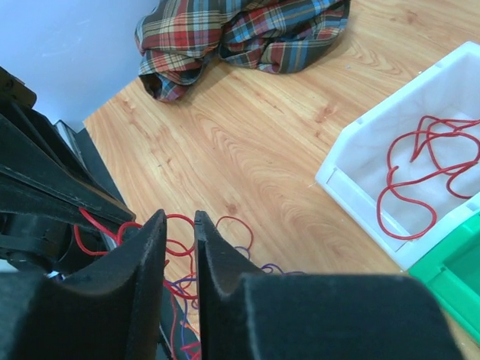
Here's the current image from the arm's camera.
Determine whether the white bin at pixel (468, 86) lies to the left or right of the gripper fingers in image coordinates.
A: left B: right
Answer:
B
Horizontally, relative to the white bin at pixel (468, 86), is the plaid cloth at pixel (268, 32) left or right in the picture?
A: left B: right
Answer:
A
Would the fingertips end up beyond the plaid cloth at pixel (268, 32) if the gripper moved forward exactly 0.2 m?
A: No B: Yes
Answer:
A
